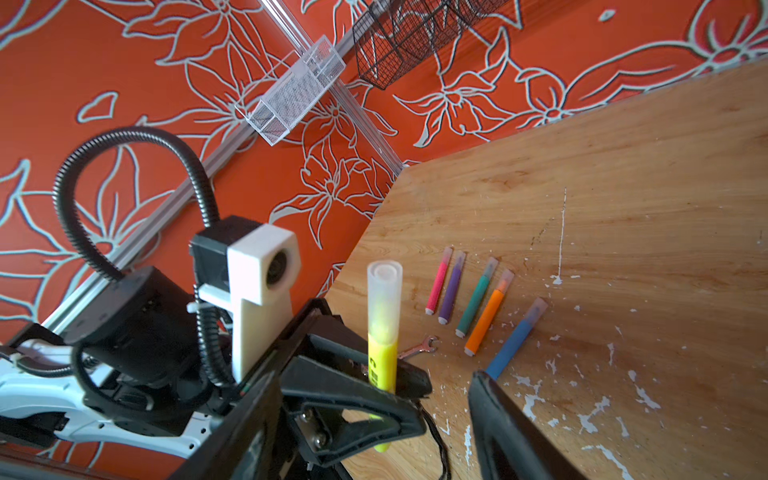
(1) The blue pen @ 540,305: which way does the yellow pen @ 385,272 have to move to get there, right or left?
Solution: right
(2) does moving the yellow pen @ 385,272 to the blue pen @ 540,305 mean bringing it closer to the camera or farther from the camera?
Solution: farther
(3) Gripper should avoid the yellow pen @ 385,272. Up or down in the image?
Solution: down
